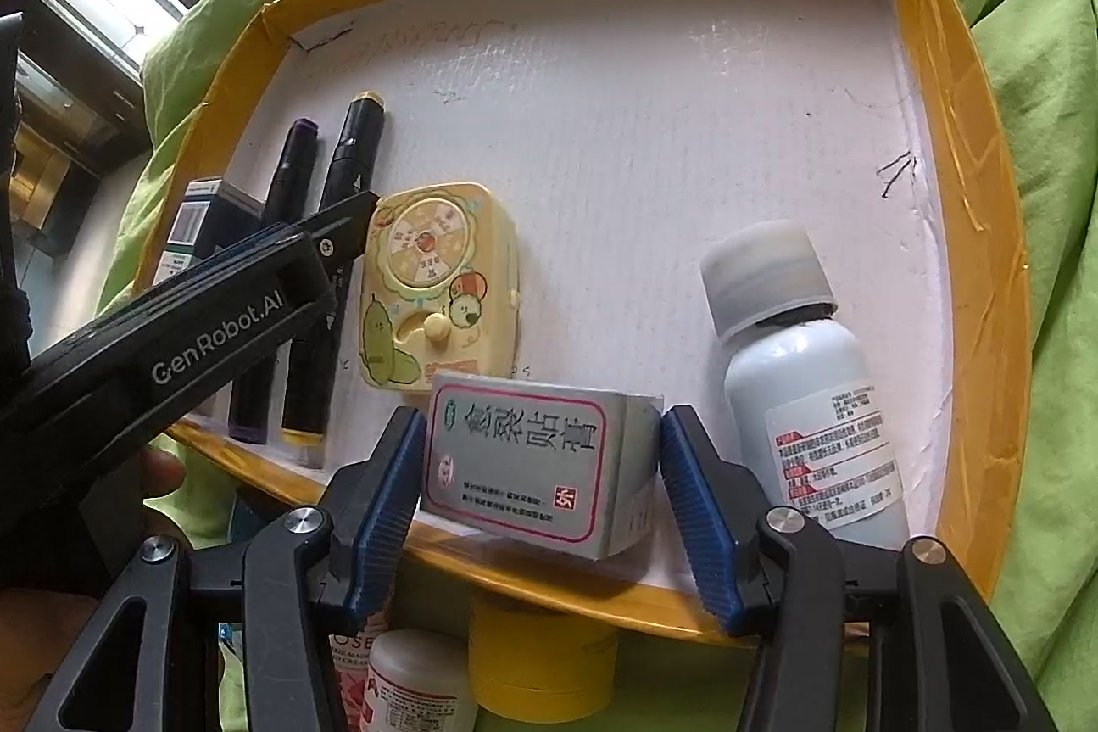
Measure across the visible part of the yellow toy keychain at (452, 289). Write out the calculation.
Real size ≈ 4.9 cm
Edge pixels: (361, 289), (520, 289)
Apparent size = 520 − 361 = 159 px
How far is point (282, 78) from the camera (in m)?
0.256
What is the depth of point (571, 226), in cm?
15.8
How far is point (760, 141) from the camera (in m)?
0.142
